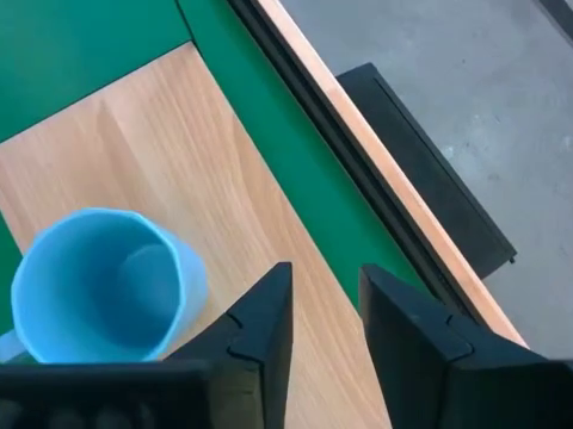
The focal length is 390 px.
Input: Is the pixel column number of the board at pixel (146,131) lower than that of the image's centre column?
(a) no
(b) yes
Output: b
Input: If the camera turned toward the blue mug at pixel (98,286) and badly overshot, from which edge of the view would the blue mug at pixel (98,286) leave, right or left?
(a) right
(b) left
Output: a
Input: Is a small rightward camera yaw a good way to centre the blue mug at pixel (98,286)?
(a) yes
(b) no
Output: b
